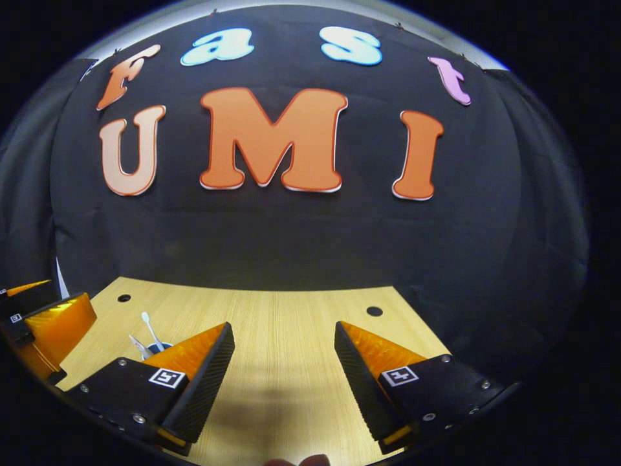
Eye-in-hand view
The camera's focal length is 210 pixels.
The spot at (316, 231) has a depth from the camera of 19.6 inches.
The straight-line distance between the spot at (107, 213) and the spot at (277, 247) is 20.1 inches.
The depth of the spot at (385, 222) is 19.8 inches.
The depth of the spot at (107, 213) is 15.6 inches.
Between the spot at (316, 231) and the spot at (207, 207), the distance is 10.2 inches.
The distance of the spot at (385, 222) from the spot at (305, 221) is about 7.8 inches.
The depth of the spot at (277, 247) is 20.0 inches.
